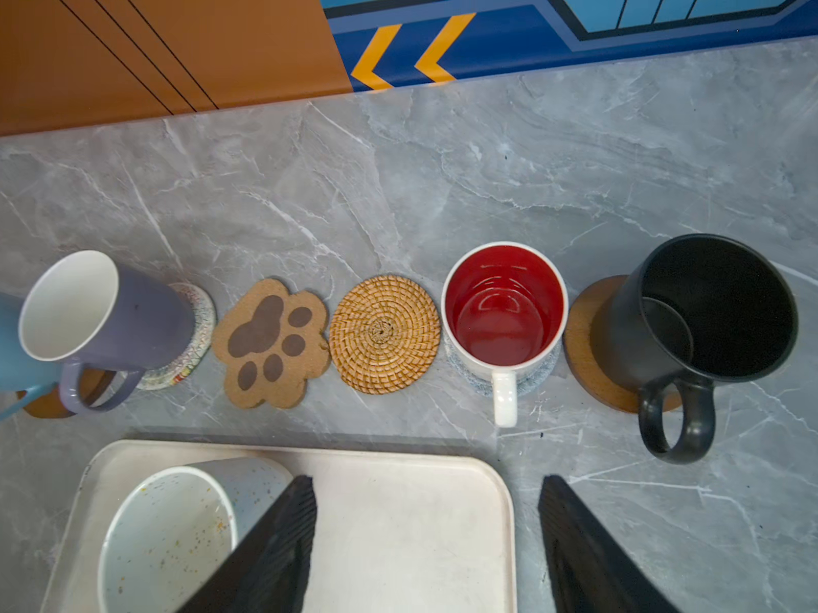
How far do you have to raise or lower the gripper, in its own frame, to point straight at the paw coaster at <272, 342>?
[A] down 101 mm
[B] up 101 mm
[A]
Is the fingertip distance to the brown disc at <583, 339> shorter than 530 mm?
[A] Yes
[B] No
[A]
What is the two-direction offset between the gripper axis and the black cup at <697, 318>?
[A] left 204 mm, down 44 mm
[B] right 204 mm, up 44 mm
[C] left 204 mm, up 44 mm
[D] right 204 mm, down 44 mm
[D]
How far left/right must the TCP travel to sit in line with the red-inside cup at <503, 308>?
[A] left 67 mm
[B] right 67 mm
[B]
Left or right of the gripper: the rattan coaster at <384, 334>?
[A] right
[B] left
[B]
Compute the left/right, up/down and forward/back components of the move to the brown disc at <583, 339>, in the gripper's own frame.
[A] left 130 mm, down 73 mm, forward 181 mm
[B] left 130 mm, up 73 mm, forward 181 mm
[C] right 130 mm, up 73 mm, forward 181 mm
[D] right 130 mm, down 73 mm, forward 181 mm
[D]
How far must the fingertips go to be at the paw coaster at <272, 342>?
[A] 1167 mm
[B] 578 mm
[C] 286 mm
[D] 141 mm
[C]
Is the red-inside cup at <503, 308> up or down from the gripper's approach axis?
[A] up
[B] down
[B]
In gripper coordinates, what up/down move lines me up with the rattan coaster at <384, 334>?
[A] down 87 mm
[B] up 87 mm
[A]
